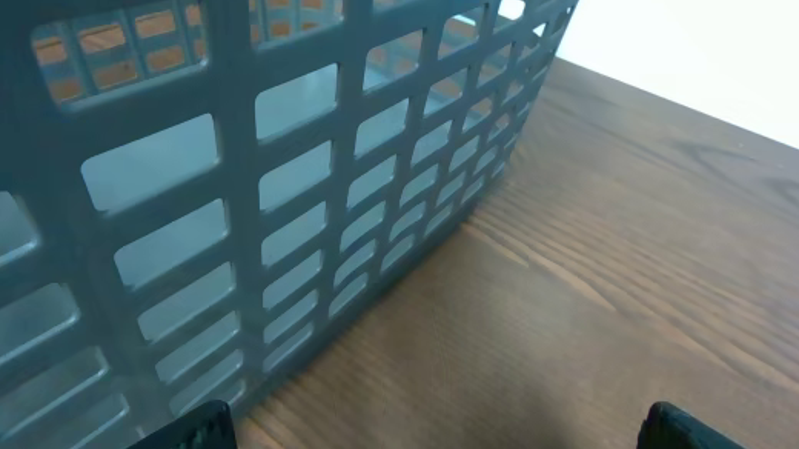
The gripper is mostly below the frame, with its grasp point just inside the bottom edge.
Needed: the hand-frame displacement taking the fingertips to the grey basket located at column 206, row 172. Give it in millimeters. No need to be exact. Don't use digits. left: forty-nine millimetres, up: forty millimetres, forward: thirty-four millimetres
